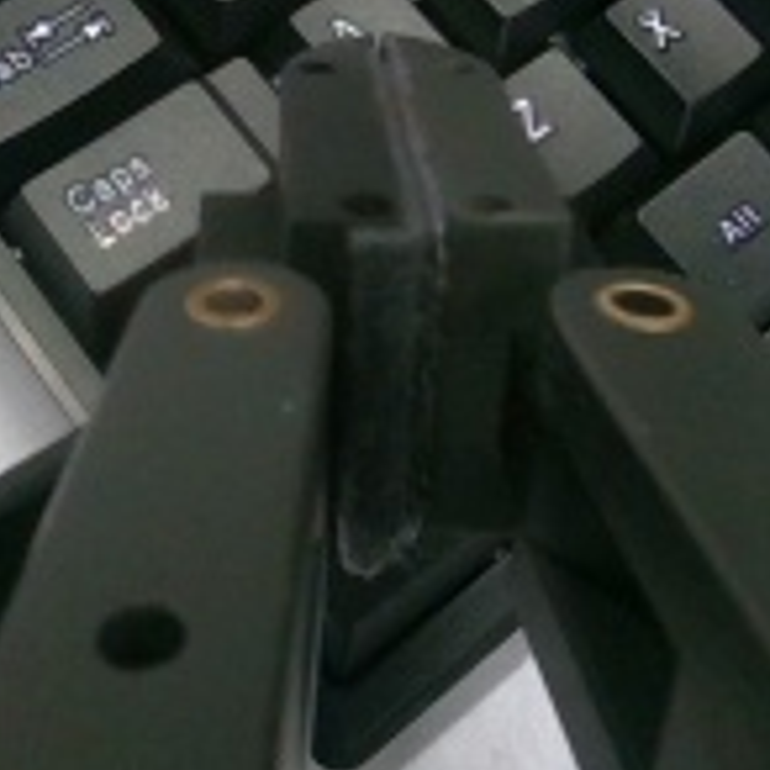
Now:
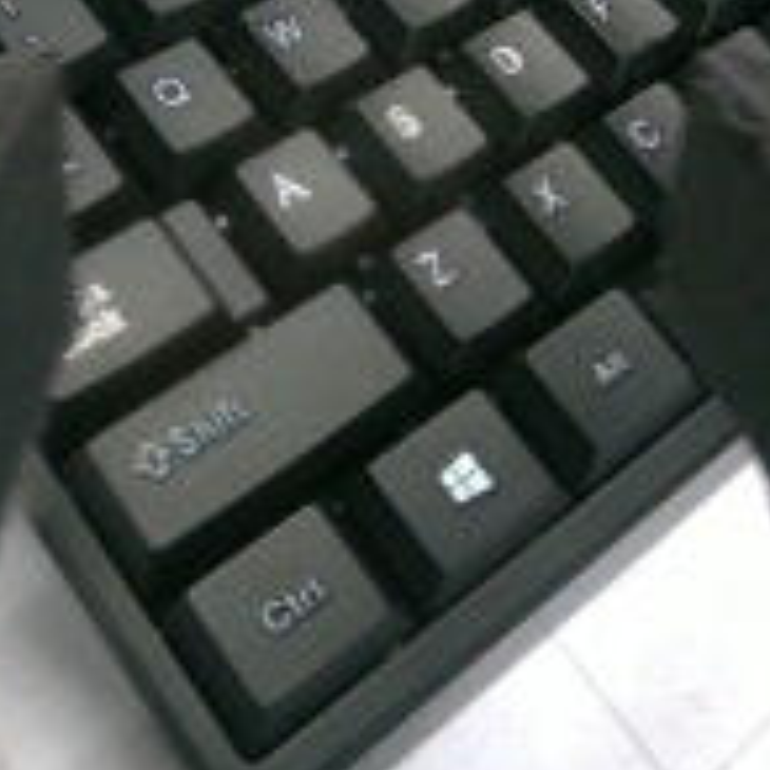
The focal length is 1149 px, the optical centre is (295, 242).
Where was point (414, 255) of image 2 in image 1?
[507, 103]
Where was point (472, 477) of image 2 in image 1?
hidden
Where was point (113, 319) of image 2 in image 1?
[156, 197]
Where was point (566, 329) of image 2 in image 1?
[684, 182]
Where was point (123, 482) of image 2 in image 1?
hidden
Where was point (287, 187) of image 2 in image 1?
[350, 35]
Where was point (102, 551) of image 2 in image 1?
hidden
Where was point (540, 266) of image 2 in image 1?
[650, 110]
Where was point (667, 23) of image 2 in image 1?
out of view
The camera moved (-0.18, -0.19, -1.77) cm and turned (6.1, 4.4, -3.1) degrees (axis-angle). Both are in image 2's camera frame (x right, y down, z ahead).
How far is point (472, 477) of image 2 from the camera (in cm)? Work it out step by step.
Same point in image 1: hidden, so can't triangulate
Depth by eye ≈ 12.7 cm
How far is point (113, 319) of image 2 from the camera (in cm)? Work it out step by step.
Same point in image 1: (156, 197)
Lens distortion: small
Corrected for the turn = (156, 197) rotated by (-6.1, -4.4, 3.1) degrees = (65, 310)
Parallax in x = 65 − 113 = -48 px
Pixels from centre = 65 − 295 = -230 px
Depth = (focal length × move right − pixels from centre × move ahead) / parallax = (1149 × (-0.18) − (-230) × (-1.77)) / (-48) = (-206.82 − 407.1) / (-48) = -613.92 / (-48) = 12.8 cm
